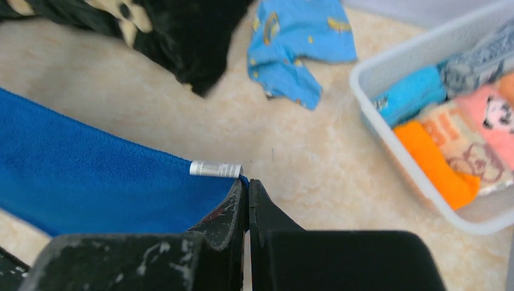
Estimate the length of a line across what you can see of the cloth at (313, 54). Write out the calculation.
True size ≈ 20.9 cm
Edge pixels: (248, 54), (356, 54)
Size in pixels = 356 - 248 = 108 px
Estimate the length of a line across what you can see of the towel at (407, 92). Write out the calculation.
True size ≈ 5.6 cm
Edge pixels: (401, 79), (418, 111)
Size in pixels = √((418 - 401)² + (111 - 79)²) = 36 px
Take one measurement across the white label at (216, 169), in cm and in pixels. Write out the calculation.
True size ≈ 2.8 cm
Edge pixels: (190, 167), (241, 172)
Size in pixels = √((241 - 190)² + (172 - 167)²) = 51 px
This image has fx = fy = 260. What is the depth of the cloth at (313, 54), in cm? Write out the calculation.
Distance from the camera = focal length · true size / size in pixels = 260 · 20.9 / 108 = 50.3 cm
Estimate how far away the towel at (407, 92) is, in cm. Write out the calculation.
Distance from the camera = focal length · true size / size in pixels = 260 · 5.6 / 36 = 40.4 cm
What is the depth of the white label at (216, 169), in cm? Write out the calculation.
Distance from the camera = focal length · true size / size in pixels = 260 · 2.8 / 51 = 14.3 cm
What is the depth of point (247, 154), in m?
0.454
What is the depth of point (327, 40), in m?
0.514
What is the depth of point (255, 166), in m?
0.446
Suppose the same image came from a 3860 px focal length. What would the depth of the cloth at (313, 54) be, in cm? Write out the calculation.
Distance from the camera = focal length · true size / size in pixels = 3860 · 20.9 / 108 = 747.0 cm
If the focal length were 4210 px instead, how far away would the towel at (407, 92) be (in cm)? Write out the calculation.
Distance from the camera = focal length · true size / size in pixels = 4210 · 5.6 / 36 = 654.9 cm
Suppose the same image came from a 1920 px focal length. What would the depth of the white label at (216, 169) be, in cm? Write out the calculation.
Distance from the camera = focal length · true size / size in pixels = 1920 · 2.8 / 51 = 105.4 cm
